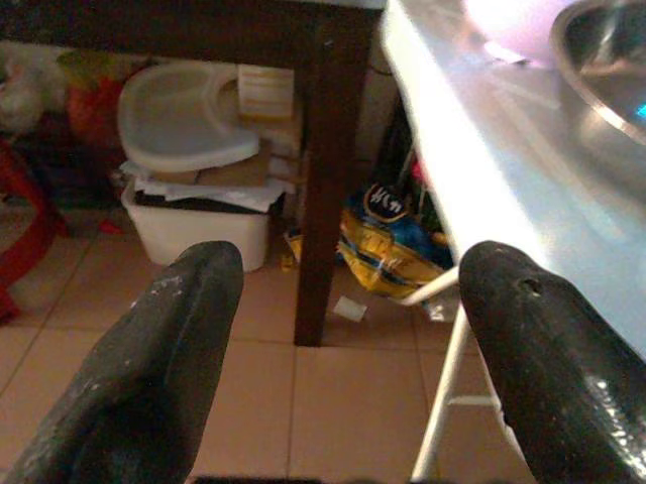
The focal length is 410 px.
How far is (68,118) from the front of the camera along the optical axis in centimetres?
99.4

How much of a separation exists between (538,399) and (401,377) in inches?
33.28

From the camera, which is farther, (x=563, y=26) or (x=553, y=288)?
(x=563, y=26)

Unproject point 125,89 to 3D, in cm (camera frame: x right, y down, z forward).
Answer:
(-47.3, -35.5, 95.1)

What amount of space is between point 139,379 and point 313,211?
56.4 cm

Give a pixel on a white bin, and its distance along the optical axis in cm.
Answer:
(202, 233), 89.4 cm

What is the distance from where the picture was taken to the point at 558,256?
5.73 inches

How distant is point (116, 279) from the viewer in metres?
0.947

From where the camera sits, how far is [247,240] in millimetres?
910

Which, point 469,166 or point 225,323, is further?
point 469,166

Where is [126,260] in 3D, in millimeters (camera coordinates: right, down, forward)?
(-486, 48, 986)

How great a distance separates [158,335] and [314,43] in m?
0.442

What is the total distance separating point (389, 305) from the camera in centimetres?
97.7

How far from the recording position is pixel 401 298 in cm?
85.3

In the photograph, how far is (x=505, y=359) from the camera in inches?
2.99

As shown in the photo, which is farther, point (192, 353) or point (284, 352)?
point (284, 352)

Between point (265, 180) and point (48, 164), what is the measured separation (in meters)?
0.581

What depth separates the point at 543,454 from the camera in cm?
6.5
